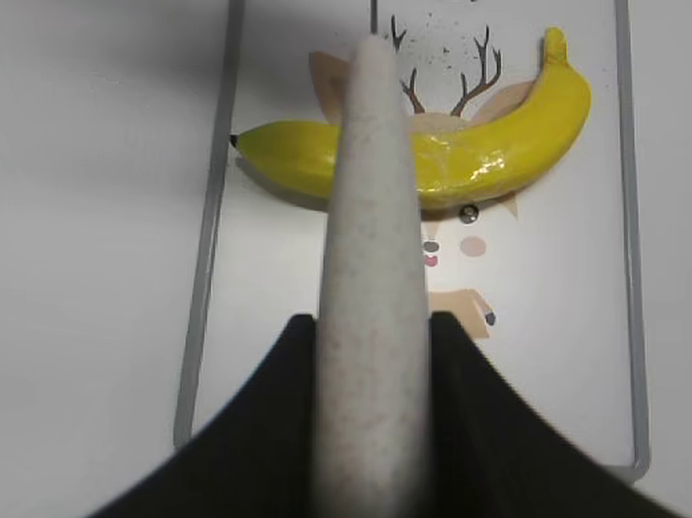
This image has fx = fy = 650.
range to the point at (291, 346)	11.0 centimetres
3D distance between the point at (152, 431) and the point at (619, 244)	24.9 centimetres
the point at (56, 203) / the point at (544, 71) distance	25.8 centimetres
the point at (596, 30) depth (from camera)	36.1 centimetres
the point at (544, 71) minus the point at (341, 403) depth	24.3 centimetres
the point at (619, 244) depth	33.7 centimetres
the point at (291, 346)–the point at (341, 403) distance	1.6 centimetres
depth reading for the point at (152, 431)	31.4 centimetres
